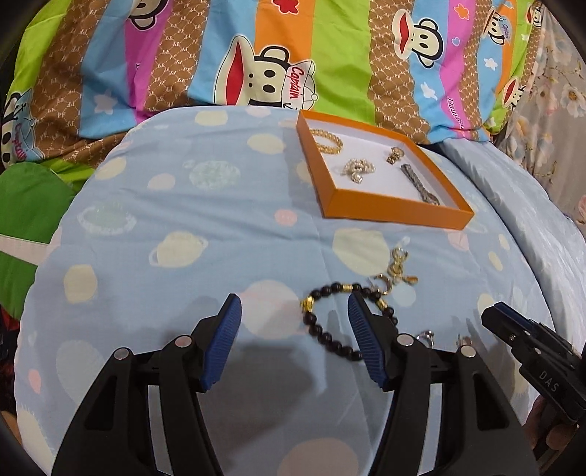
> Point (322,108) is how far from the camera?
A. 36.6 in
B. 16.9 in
B. 16.9 in
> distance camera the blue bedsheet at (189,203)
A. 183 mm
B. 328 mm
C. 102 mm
A. 183 mm
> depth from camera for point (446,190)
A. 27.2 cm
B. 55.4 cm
A. 27.2 cm
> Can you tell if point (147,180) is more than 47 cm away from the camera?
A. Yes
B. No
B. No
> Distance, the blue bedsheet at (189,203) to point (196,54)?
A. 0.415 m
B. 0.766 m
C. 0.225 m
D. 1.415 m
A. 0.415 m
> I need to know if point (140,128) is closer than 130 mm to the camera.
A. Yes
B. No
B. No
